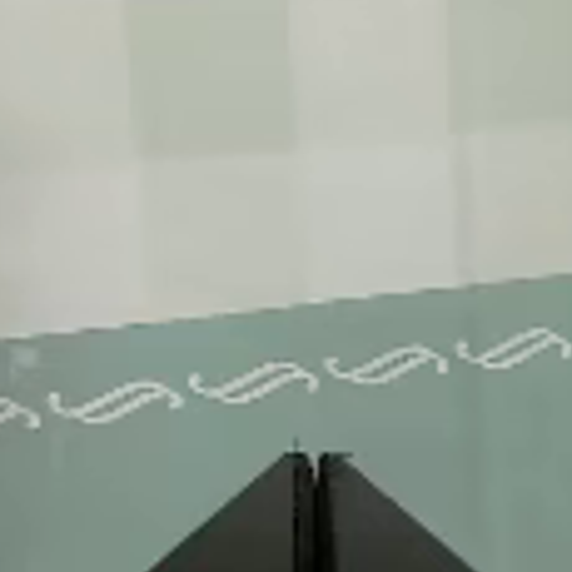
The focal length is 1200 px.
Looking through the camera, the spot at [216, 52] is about 29.3 cm away.
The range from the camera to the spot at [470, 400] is 31.8 cm.
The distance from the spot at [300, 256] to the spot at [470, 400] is 6.1 cm.
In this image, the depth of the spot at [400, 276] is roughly 31.0 cm.
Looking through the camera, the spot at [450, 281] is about 31.2 cm away.
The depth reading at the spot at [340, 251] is 30.6 cm.
